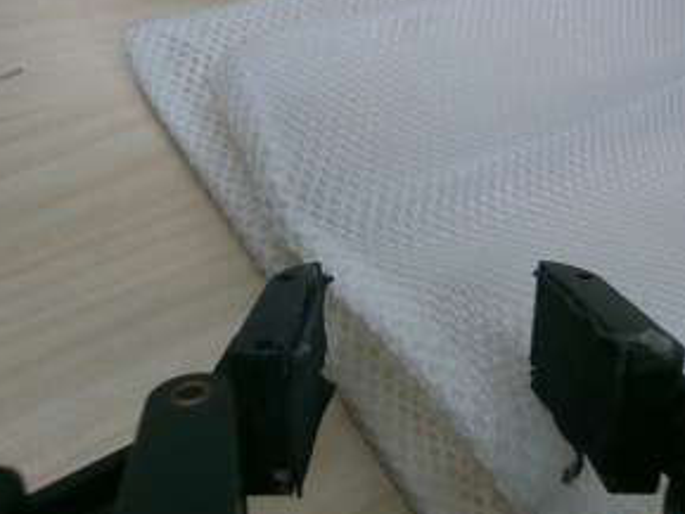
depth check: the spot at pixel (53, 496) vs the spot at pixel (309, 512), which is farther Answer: the spot at pixel (309, 512)
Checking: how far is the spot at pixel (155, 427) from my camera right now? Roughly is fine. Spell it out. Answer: six centimetres
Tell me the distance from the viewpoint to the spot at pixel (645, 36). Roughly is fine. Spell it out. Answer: twenty centimetres
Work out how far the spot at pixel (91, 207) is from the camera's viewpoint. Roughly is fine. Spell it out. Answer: fifteen centimetres
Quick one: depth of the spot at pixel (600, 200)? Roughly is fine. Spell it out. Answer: seventeen centimetres
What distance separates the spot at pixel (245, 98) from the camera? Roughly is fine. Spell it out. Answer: sixteen centimetres
